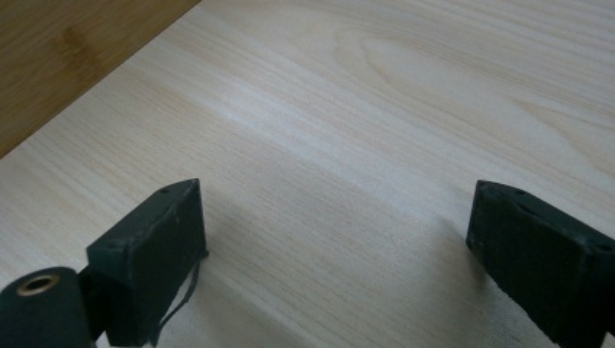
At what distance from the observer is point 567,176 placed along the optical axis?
0.368 ft

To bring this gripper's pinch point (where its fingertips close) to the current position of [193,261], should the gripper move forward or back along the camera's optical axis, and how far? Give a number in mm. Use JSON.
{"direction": "back", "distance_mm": 28}

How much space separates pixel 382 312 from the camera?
0.096 metres

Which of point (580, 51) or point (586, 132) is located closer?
point (586, 132)

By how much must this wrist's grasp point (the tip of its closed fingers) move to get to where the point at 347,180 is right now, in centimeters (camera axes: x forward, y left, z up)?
(0.5, -0.6, 0.4)

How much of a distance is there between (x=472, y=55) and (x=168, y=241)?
148mm

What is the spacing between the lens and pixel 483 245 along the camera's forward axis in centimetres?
8.4

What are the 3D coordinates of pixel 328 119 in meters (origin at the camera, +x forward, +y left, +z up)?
(0.131, -0.009, 0.022)

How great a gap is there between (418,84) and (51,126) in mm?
162

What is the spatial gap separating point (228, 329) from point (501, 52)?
6.34 inches

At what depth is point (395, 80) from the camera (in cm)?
14.0

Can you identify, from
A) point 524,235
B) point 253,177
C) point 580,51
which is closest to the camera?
point 524,235

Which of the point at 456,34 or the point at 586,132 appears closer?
the point at 586,132

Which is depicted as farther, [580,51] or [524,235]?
[580,51]

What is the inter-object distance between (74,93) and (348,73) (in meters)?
0.125

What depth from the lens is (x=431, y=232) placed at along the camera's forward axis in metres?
0.107

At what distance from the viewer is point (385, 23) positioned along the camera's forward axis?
0.521ft

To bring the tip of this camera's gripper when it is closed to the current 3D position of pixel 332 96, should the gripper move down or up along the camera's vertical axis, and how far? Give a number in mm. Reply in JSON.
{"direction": "up", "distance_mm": 40}

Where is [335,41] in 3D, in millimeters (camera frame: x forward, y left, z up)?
(154, -14, 65)

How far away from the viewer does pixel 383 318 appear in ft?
0.313

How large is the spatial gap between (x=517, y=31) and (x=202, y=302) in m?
0.181

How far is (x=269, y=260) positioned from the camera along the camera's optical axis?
10.5 centimetres

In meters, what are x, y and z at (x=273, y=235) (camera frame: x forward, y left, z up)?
(0.109, 0.012, -0.021)

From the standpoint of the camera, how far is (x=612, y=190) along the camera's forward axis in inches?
4.30

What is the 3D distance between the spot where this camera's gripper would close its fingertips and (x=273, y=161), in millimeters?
27

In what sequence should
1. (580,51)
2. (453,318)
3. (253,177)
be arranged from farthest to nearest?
1. (580,51)
2. (253,177)
3. (453,318)

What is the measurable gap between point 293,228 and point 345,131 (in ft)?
0.149
